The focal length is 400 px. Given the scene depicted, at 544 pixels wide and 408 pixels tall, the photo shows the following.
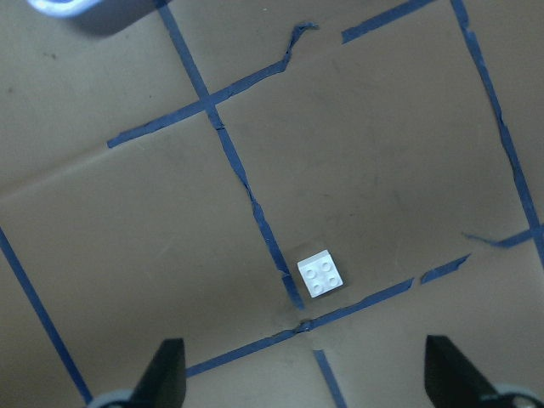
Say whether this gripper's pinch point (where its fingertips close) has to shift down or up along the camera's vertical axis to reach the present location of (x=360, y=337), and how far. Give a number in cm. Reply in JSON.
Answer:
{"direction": "down", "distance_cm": 7.5}

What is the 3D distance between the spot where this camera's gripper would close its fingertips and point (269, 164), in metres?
0.230

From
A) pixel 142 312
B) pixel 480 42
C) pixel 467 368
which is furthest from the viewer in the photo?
pixel 142 312

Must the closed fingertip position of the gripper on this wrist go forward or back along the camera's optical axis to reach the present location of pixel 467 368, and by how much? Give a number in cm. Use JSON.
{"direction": "back", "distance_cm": 4.1}

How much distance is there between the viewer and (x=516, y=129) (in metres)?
0.362

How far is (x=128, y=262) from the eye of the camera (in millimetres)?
383

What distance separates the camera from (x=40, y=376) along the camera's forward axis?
0.402m

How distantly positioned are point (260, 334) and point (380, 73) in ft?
0.896

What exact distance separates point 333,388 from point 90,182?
31.4 cm

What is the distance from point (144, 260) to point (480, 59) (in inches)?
14.25

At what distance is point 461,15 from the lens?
348 mm

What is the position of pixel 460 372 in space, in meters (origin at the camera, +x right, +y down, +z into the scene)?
(0.056, 0.051, 0.118)

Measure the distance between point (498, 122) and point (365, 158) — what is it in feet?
0.412

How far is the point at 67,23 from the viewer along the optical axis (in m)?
0.351

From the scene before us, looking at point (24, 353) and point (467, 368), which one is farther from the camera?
point (24, 353)

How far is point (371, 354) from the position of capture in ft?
1.302

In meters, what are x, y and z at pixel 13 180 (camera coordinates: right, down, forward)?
(-0.246, -0.022, 0.372)

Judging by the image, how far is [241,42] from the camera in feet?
1.157

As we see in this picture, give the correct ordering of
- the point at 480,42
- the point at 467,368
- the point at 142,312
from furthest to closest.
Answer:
the point at 142,312 > the point at 480,42 > the point at 467,368

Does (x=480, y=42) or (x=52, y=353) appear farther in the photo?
(x=52, y=353)

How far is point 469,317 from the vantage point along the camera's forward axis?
0.390m

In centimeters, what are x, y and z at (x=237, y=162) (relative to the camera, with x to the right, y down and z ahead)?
(-3.4, -3.9, 36.9)

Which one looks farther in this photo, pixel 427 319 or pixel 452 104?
pixel 427 319

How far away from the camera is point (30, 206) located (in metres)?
0.376

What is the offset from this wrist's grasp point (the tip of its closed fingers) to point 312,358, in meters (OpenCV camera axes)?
(0.027, 0.098, 0.238)

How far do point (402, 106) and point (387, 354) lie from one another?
243mm

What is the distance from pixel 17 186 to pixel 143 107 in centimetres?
14.3
